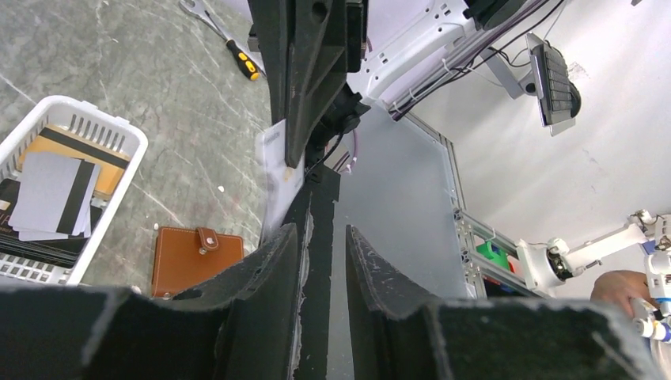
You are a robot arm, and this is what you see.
(1) If this photo were printed and then turned round through a full circle, which side would the brown card holder @ column 196, row 252 be on, left or right?
Solution: Left
(2) Is it false that the brown card holder @ column 196, row 252 sits left of the photo's centre?
Solution: No
